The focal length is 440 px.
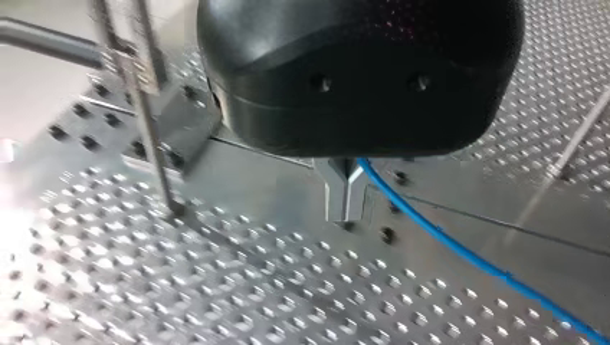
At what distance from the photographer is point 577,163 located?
0.389 metres

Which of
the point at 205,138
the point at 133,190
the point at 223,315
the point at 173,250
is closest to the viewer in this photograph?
the point at 223,315

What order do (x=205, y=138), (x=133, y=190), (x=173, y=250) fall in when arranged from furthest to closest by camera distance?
1. (x=205, y=138)
2. (x=133, y=190)
3. (x=173, y=250)

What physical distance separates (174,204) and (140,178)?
43mm

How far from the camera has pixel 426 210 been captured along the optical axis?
0.335 metres

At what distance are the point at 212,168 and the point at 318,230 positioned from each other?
100 millimetres

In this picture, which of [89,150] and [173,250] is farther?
[89,150]

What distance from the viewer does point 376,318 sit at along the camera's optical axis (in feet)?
0.886

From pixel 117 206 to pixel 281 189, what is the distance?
4.63 inches

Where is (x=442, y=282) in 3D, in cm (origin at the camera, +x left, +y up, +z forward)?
(-8.9, -6.5, 29.3)

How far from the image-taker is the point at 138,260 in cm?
28.2

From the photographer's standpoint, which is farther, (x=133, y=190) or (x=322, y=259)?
(x=133, y=190)

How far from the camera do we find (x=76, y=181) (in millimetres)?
321

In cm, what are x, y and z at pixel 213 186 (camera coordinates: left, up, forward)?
(7.3, 0.0, 33.1)

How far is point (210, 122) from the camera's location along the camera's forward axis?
1.225ft

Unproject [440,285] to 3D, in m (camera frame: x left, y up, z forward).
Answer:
(-0.088, -0.067, 0.294)

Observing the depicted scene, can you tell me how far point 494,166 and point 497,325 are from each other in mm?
152

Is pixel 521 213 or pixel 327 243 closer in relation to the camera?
pixel 327 243

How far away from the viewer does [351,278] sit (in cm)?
28.8

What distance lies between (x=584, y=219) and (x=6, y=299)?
40.5 cm

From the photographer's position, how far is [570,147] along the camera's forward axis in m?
0.362

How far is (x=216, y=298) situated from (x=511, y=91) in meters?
0.364

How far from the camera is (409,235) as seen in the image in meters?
0.317
